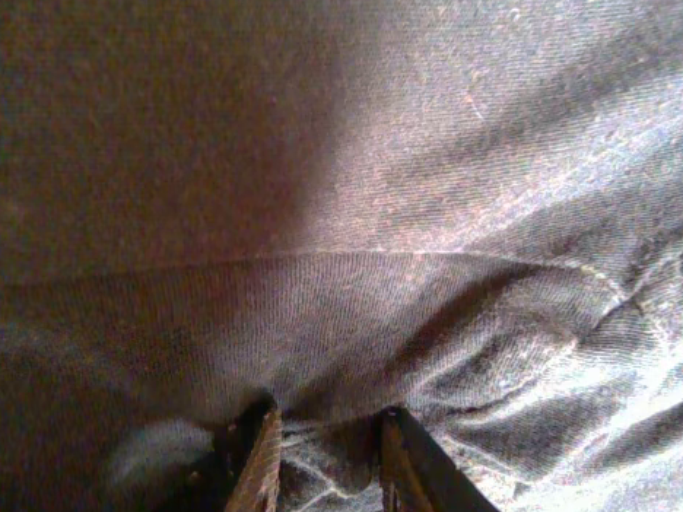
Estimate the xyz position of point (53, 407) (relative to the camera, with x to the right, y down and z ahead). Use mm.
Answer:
(-44, 23, 71)

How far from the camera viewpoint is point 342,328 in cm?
7.9

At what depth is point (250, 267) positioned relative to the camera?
70 millimetres

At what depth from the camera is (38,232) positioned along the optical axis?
0.060 meters

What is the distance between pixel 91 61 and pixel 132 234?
0.022 metres

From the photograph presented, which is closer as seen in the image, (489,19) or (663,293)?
(489,19)

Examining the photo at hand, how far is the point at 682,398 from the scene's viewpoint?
0.104 m

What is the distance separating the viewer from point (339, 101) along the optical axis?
6.2 centimetres

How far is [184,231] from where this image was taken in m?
0.065

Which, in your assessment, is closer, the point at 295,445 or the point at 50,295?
the point at 50,295

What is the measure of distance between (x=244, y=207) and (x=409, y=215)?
0.96 inches

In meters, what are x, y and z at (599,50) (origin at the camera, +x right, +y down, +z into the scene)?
(0.037, -0.029, 0.068)

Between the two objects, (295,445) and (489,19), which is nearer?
(489,19)

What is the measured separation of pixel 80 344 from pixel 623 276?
8.9 cm

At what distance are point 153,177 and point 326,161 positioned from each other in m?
0.023

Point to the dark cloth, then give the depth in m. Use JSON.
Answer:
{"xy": [447, 289], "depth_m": 0.081}

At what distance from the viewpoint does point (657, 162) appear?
3.16 inches

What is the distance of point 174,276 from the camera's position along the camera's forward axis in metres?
0.067
